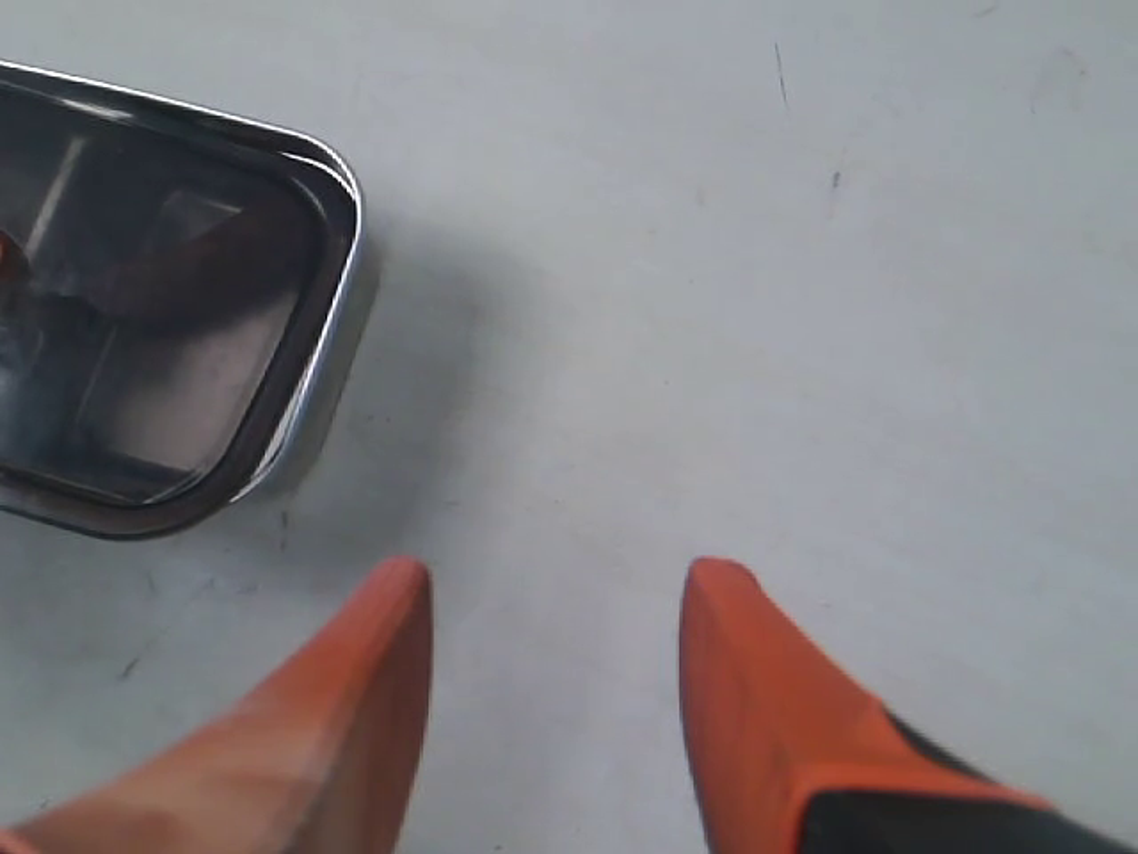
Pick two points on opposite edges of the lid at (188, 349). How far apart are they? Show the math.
Physical span ~ 15.4 cm
Edge pixels: (188, 105), (188, 527)
Span in pixels = 527 - 105 = 422 px
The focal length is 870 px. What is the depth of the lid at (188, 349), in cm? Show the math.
Depth = focal length * physical span / span in pixels = 870 * 15.4 / 422 = 31.7 cm
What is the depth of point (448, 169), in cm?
37.9
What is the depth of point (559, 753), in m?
0.325
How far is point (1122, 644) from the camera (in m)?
0.322
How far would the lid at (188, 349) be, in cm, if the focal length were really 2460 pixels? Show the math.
Depth = focal length * physical span / span in pixels = 2460 * 15.4 / 422 = 89.8 cm
